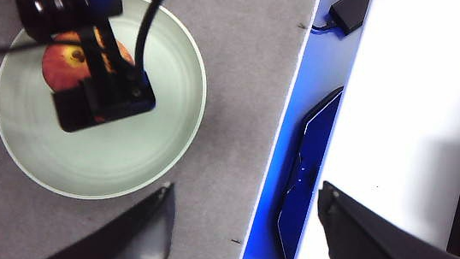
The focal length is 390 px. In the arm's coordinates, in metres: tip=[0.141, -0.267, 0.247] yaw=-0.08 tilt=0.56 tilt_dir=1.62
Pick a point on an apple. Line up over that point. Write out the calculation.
Apple: pixel (61, 61)
Spot straight below the gripper: (268, 193)
Gap right in the image ≈ -0.162 m
Gap up in the image ≈ 0.106 m
Image right, in the arm's axes = (cos(yaw), sin(yaw)) = (cos(-0.08), sin(-0.08)) = (0.997, -0.080)
Image up, in the arm's axes = (-sin(yaw), cos(yaw)) = (0.080, 0.997)
Move = gap right * image right + gap up * image up = -0.162 * (0.997, -0.080) + 0.106 * (0.080, 0.997) = (-0.153, 0.119) m
Goal = tip + move = (0.141, -0.267) + (-0.153, 0.119) = (-0.012, -0.148) m
Length of the move = sqrt((-0.153)^2 + 0.119^2) = 0.194 m
Lined up to begin with (within 0.02 m)? 0.194 >= 0.02, so no
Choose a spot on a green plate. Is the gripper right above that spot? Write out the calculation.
Green plate: pixel (164, 125)
Spot straight below the gripper: (268, 193)
Gap right in the image ≈ -0.100 m
Gap up in the image ≈ 0.066 m
Image right, in the arm's axes = (cos(yaw), sin(yaw)) = (cos(-0.08), sin(-0.08)) = (0.997, -0.080)
Image up, in the arm's axes = (-sin(yaw), cos(yaw)) = (0.080, 0.997)
Move = gap right * image right + gap up * image up = -0.100 * (0.997, -0.080) + 0.066 * (0.080, 0.997) = (-0.094, 0.074) m
Goal = tip + move = (0.141, -0.267) + (-0.094, 0.074) = (0.047, -0.193) m
Length of the move = sqrt((-0.094)^2 + 0.074^2) = 0.120 m
Lined up (within 0.02 m)? 0.120 >= 0.02, so no
